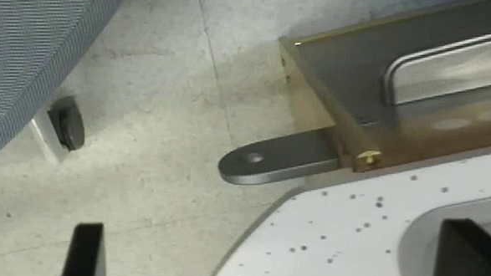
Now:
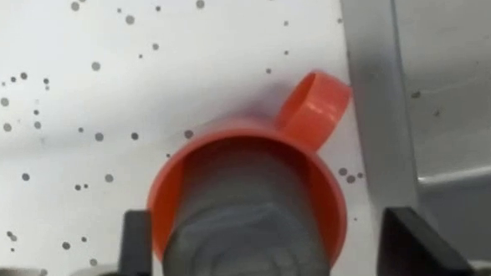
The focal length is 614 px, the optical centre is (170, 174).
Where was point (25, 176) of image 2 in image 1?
out of view
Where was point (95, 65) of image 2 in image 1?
out of view
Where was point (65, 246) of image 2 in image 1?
out of view
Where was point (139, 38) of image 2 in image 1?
out of view
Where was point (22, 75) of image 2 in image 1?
out of view
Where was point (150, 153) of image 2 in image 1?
out of view
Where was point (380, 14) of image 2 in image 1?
out of view
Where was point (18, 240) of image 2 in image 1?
out of view
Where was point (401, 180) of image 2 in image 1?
out of view
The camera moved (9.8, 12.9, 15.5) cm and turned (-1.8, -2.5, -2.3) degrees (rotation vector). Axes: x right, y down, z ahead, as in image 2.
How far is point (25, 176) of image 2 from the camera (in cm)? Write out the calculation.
Match in image 1: out of view, so can't triangulate
Estimated depth ≈ 23.1 cm
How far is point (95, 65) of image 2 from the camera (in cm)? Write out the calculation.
Match in image 1: out of view, so can't triangulate
Estimated depth ≈ 21.1 cm
